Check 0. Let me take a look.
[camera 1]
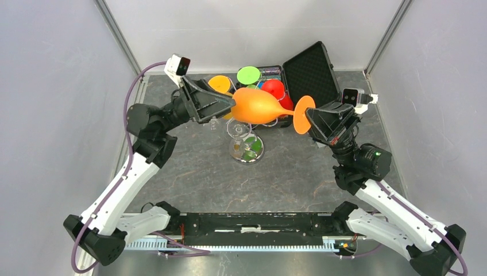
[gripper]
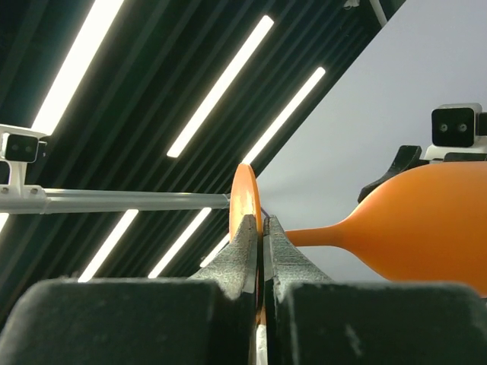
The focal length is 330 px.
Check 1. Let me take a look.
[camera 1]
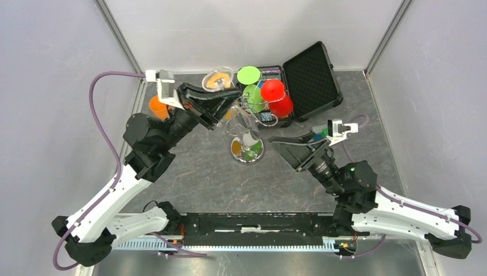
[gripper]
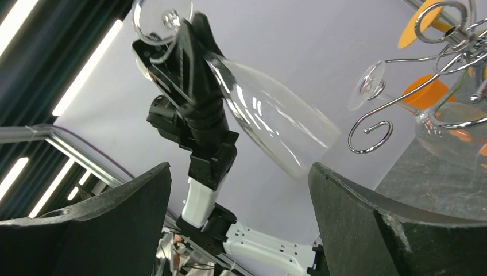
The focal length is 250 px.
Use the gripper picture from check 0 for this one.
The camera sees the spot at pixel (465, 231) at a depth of 0.5 feet.
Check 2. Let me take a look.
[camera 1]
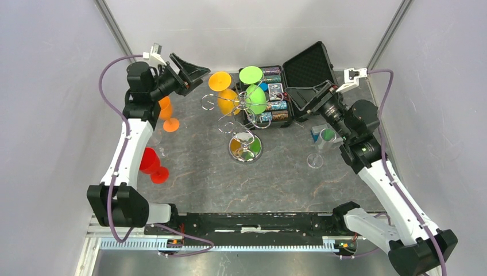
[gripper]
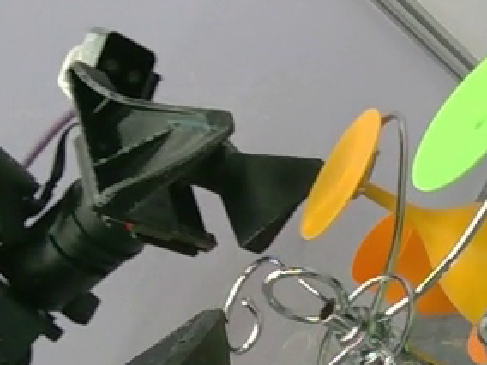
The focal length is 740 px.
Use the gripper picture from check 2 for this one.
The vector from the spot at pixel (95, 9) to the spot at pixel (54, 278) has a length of 1.5 feet.
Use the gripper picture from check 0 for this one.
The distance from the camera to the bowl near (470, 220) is 0.5 feet.
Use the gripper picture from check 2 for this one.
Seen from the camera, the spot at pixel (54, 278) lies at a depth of 1.5 feet.
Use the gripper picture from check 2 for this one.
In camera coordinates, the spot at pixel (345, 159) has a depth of 1.2 feet.
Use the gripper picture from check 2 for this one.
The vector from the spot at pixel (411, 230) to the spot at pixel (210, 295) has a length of 1.7 feet.
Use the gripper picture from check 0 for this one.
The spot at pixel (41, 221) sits 7.1 feet from the camera.
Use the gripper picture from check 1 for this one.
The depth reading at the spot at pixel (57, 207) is 11.9 feet.
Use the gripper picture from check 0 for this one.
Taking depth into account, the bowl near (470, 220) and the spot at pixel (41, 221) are 8.1 feet apart.
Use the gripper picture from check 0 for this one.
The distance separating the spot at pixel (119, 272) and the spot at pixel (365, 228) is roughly 10.7 feet.
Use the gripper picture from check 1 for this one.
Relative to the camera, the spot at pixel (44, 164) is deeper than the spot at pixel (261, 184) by 6.5 feet.
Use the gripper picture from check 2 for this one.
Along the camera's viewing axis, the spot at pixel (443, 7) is 3.0 feet out.
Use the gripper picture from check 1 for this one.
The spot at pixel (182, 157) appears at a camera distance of 2.6 feet.
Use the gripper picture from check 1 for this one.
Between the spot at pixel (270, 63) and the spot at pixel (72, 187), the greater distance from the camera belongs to the spot at pixel (72, 187).
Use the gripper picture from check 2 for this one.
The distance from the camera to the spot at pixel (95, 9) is 2.8 feet.
